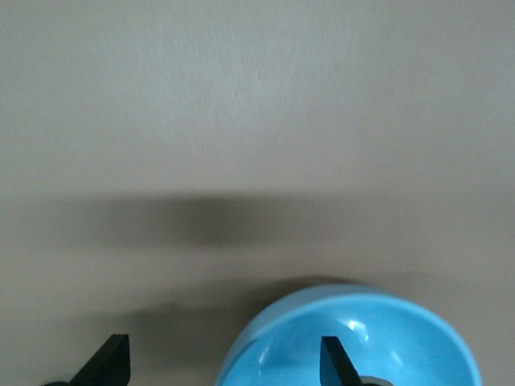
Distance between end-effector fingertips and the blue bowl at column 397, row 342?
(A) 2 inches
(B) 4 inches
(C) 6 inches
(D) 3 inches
(B)
